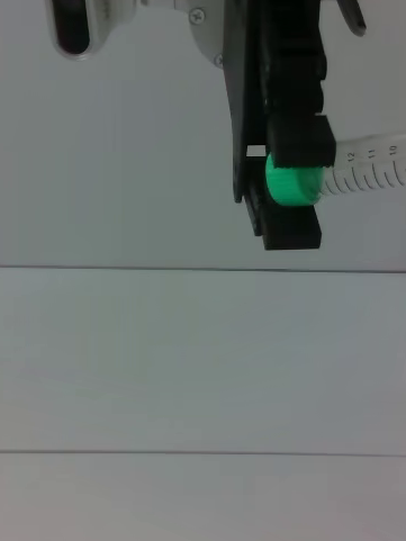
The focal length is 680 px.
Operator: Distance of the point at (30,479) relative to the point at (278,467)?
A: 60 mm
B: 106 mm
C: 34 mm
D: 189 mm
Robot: D
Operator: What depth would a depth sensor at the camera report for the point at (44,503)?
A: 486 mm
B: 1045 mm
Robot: A
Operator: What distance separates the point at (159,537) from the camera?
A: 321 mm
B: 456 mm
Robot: B
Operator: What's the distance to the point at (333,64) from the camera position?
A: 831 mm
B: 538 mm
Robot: A
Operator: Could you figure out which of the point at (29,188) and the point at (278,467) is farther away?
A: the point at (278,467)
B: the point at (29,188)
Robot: B
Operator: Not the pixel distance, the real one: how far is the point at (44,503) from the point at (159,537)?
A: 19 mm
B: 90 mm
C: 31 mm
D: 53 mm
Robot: B
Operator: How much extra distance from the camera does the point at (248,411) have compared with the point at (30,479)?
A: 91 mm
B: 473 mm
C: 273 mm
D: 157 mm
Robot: A
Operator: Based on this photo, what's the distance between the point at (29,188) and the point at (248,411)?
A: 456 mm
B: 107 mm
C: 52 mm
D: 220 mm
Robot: A
